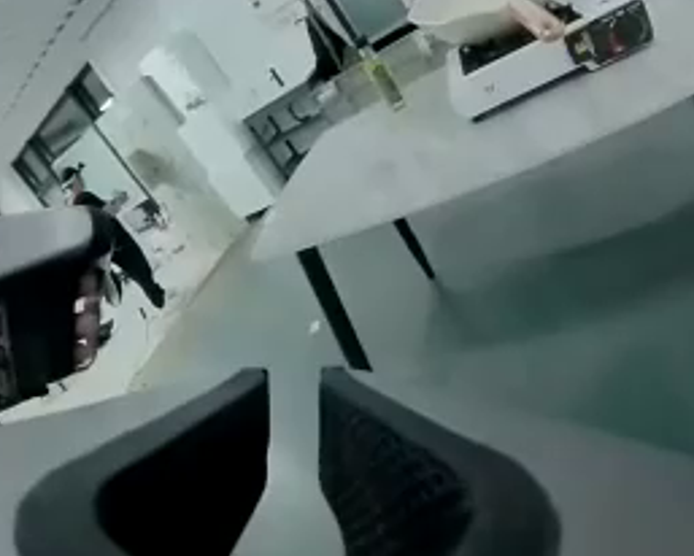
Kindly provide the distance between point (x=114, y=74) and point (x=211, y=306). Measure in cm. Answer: 262.0 centimetres.
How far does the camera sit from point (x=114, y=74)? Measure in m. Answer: 3.288 metres.
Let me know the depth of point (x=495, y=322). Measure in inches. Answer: 51.6 inches.
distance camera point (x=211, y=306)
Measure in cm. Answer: 274.2 centimetres.
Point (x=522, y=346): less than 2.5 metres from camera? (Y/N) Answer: Y.
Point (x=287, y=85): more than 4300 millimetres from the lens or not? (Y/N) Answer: N.
